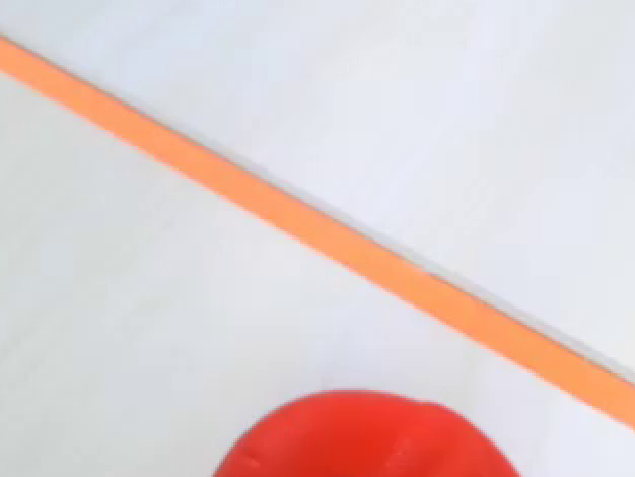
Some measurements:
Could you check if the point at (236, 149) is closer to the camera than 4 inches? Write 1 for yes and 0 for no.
0
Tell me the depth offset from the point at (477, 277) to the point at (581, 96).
1.0 inches.
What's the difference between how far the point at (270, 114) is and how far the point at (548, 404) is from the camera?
1.9 inches.
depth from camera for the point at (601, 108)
7.4 inches.
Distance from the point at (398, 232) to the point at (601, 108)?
2.6 inches.
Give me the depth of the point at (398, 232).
6.8 inches.
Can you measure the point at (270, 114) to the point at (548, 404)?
4.1 inches.
